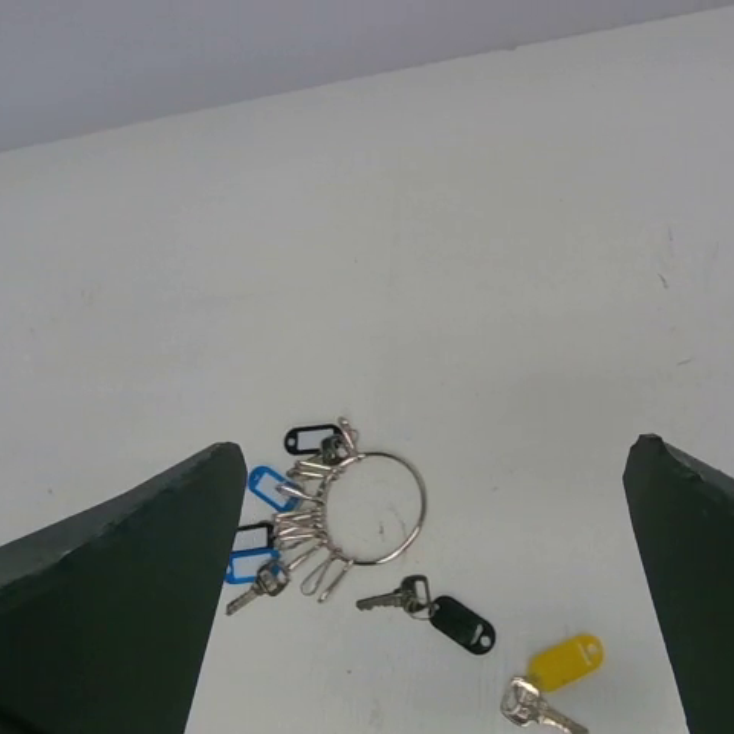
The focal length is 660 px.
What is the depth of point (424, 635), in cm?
43.0
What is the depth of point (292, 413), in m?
0.53
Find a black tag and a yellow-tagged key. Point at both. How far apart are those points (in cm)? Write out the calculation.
Black tag: at (457, 623), depth ≈ 42.4 cm
Yellow-tagged key: at (569, 661), depth ≈ 39.8 cm
Gap in the image plane ≈ 6.8 cm
Depth gap = 42.4 - 39.8 = 2.6 cm
Straight-line distance = √(gap in the image plane² + depth gap²) = √(6.8² + 2.6²) = 7.3 cm
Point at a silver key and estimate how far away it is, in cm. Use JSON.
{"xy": [525, 702], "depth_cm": 39.7}
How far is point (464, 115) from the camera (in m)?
0.62
